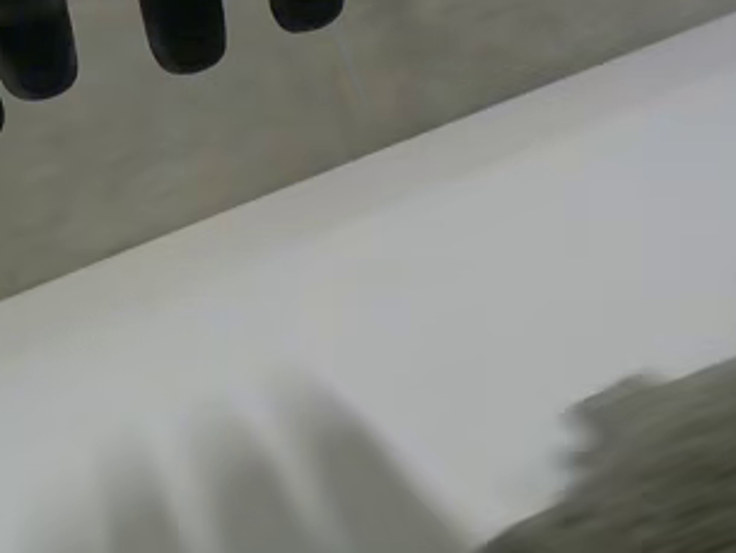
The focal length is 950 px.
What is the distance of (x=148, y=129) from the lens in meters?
0.579

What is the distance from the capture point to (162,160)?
0.585 metres

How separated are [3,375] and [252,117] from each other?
244mm

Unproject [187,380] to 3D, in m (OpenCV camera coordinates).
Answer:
(-0.068, 0.039, 0.349)

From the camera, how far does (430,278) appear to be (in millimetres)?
365

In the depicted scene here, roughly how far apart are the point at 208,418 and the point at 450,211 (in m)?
0.171

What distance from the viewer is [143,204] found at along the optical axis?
586mm

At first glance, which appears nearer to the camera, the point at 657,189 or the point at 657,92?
the point at 657,189

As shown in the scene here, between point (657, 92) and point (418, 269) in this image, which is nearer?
point (418, 269)

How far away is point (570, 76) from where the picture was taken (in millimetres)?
665

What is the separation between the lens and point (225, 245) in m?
0.518

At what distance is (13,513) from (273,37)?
14.83 inches

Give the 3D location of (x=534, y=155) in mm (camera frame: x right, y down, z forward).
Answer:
(82, -58, 480)

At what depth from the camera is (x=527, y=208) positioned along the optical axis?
404 millimetres

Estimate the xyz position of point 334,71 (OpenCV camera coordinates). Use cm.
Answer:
(-2.2, -12.7, 61.1)

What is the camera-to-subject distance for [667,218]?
34.6 cm

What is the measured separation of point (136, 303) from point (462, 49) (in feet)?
0.959

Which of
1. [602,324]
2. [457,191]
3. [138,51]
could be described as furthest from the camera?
[138,51]

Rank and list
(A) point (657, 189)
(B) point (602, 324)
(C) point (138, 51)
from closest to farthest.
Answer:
(B) point (602, 324) < (A) point (657, 189) < (C) point (138, 51)

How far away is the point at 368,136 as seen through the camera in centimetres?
62.5

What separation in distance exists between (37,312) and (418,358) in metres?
0.284

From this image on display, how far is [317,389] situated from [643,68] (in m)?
0.382

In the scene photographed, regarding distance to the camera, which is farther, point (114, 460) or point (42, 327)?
point (42, 327)
